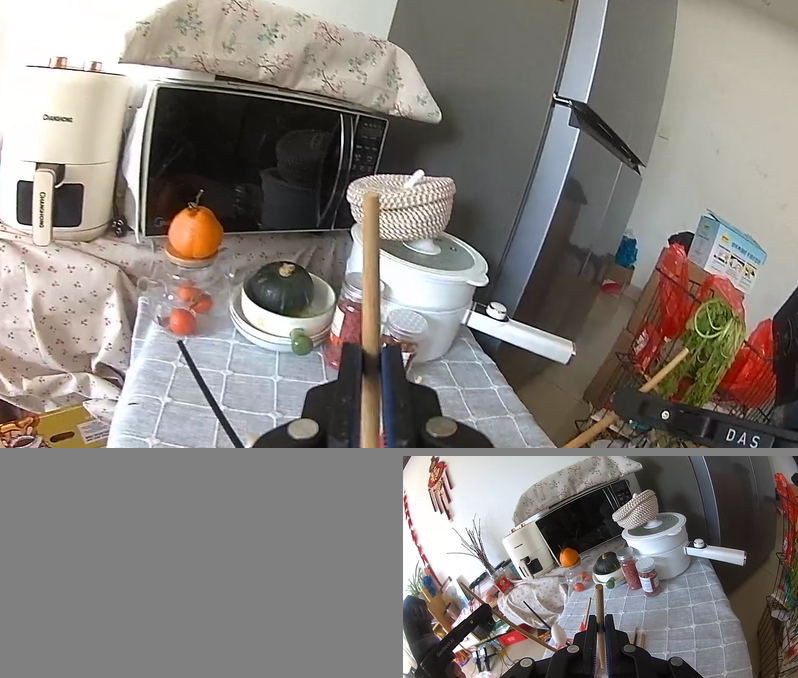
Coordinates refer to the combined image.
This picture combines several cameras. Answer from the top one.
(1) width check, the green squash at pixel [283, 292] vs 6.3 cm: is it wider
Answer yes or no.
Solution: yes
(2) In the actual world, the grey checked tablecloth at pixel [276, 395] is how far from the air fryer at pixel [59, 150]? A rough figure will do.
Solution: 50 cm
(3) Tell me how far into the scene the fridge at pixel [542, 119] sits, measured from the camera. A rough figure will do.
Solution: 65 cm
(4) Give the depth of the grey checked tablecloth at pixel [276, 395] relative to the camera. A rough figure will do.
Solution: 48 cm
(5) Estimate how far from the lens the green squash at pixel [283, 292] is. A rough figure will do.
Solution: 56 cm
